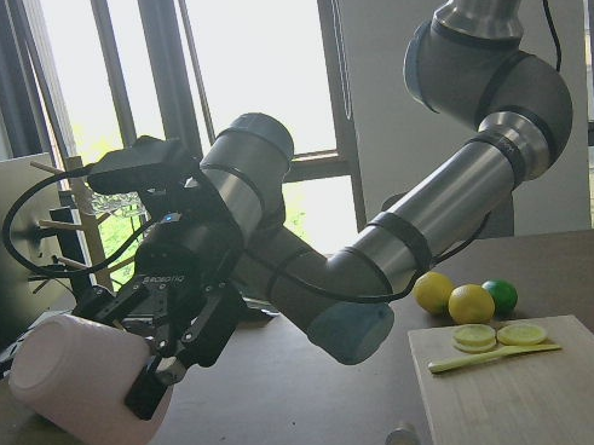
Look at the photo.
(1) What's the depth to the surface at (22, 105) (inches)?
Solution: 117.4 in
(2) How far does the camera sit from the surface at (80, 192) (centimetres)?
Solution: 93.3 cm
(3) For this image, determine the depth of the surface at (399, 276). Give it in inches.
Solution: 20.5 in
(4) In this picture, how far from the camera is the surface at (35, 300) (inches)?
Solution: 44.2 in
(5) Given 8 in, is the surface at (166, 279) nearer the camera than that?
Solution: No
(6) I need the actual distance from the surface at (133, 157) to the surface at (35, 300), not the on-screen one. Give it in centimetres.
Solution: 84.6 cm
